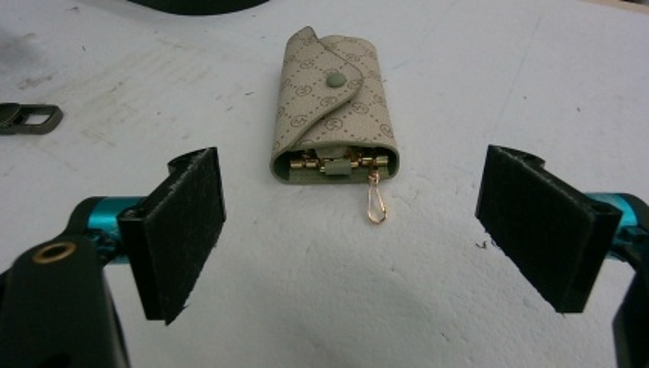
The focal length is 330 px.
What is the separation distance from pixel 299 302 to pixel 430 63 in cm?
18.9

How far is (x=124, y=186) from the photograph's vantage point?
170 mm

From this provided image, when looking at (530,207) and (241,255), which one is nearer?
(530,207)

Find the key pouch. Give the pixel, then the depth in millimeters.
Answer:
[332, 105], 159 millimeters

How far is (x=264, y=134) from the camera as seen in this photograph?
7.59 inches

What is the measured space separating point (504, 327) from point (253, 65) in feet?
0.706

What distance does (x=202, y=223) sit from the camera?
9.0 centimetres

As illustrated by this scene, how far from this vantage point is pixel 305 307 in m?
0.130

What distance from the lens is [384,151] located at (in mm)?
165

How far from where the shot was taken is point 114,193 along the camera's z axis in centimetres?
16.8

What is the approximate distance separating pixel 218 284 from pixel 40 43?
0.889 feet

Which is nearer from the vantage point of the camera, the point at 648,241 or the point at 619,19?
the point at 648,241

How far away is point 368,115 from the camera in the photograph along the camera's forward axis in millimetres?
164

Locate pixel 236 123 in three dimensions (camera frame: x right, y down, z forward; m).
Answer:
(-0.052, -0.036, 0.199)

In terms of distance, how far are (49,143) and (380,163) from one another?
0.622 ft

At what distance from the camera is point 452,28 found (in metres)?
0.266

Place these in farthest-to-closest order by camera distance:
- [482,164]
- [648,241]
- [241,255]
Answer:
[482,164] > [241,255] > [648,241]

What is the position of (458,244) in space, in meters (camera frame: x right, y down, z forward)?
(0.059, 0.027, 0.146)
